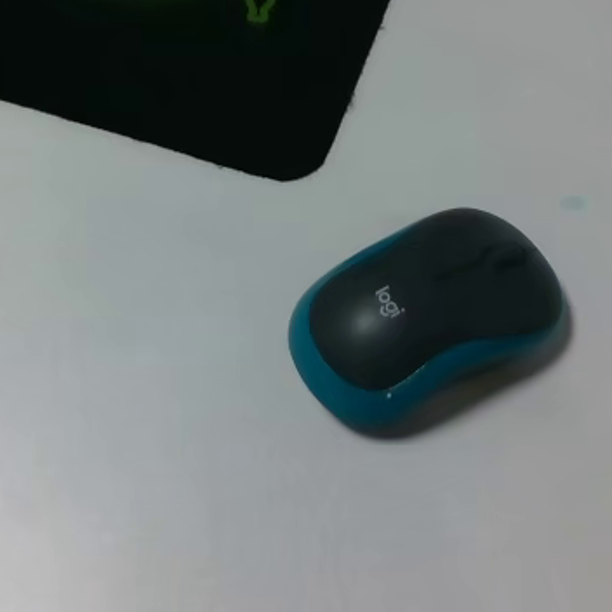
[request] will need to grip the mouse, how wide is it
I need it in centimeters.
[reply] 5.4
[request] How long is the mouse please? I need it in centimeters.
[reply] 9.3
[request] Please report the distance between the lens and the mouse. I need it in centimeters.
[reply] 33.7
